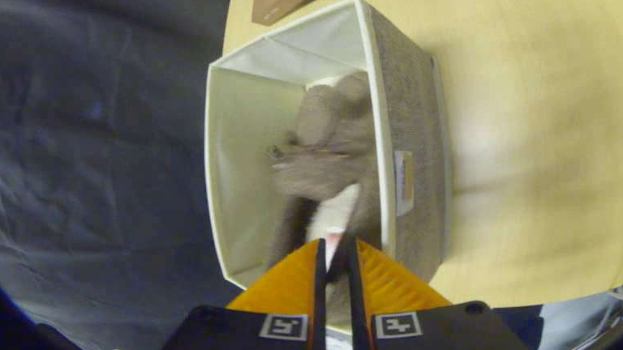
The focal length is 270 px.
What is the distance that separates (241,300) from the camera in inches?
3.64

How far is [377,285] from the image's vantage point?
10.1 cm

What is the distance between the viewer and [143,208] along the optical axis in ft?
1.915

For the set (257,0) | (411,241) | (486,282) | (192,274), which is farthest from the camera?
(192,274)

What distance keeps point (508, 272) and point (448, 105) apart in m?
0.239

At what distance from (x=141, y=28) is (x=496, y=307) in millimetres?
994

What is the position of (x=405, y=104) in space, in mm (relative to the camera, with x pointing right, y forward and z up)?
(63, 166, 54)

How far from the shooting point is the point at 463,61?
238 millimetres

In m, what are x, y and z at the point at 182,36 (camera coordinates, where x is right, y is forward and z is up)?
(-0.388, 0.603, 0.435)

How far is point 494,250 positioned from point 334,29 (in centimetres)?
30.7

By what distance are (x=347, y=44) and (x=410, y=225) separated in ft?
0.603

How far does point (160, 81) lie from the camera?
0.587 m

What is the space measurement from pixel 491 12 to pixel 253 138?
0.338 m

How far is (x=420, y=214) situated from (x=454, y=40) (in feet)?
0.773

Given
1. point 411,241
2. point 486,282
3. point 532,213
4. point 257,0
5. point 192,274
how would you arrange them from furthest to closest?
point 192,274, point 257,0, point 486,282, point 532,213, point 411,241

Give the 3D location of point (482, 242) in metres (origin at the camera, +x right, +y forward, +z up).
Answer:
(0.188, 0.248, -0.096)

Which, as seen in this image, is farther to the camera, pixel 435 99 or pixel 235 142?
pixel 235 142

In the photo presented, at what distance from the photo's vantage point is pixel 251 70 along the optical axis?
0.930 ft

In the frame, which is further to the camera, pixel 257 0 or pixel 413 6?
pixel 257 0

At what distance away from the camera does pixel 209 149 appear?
0.856 ft

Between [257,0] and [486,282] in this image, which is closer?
[486,282]

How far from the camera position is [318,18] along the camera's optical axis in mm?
161

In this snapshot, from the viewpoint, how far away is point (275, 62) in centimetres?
26.3
